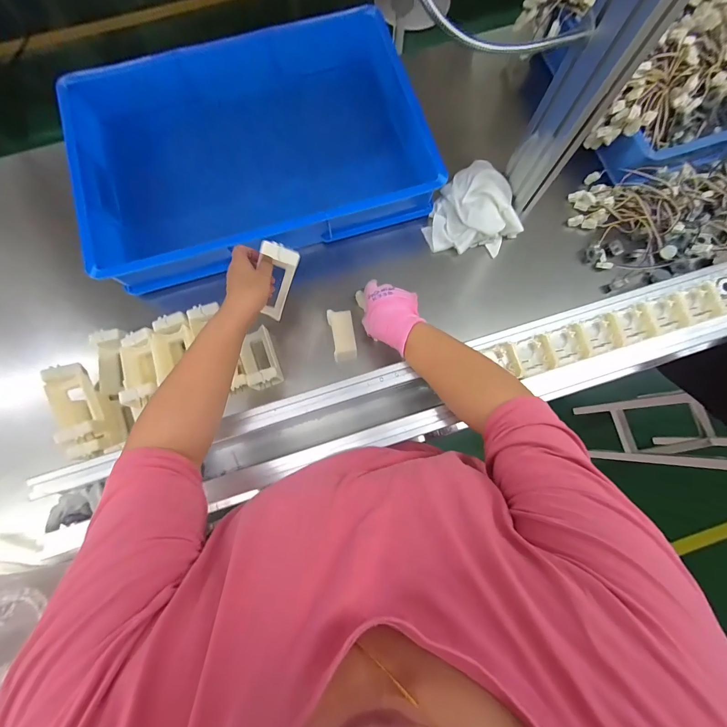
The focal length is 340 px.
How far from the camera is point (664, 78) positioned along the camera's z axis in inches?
22.12

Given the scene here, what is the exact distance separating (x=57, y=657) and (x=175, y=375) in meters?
0.25

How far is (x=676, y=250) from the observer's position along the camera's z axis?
0.62 meters

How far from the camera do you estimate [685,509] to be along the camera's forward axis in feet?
3.07

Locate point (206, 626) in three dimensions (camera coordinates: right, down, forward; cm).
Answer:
(-9.1, 15.2, 19.4)

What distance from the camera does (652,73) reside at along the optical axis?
55.3cm

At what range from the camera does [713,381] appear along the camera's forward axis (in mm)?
920

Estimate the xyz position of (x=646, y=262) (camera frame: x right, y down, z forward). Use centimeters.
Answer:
(53.1, -19.0, 62.9)

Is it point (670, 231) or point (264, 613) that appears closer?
point (264, 613)

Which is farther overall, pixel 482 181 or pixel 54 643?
pixel 482 181

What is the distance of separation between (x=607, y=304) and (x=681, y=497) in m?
0.85

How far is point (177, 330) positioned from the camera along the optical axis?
21.47 inches

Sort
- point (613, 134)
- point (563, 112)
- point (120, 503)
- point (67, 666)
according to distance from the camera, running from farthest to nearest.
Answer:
point (613, 134) > point (563, 112) > point (120, 503) > point (67, 666)

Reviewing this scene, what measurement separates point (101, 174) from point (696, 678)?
0.93m

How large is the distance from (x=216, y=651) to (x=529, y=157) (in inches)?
29.09

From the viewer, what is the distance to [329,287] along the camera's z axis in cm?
70.5

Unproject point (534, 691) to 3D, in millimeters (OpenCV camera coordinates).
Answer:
(80, 153, 157)

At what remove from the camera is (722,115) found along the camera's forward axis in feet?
2.03

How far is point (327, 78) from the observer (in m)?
0.70

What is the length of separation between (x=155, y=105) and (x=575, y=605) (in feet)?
3.09

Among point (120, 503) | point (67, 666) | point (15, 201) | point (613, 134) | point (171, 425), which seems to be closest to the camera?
point (67, 666)

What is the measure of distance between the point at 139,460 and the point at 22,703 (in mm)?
175

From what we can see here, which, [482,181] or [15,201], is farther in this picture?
[15,201]
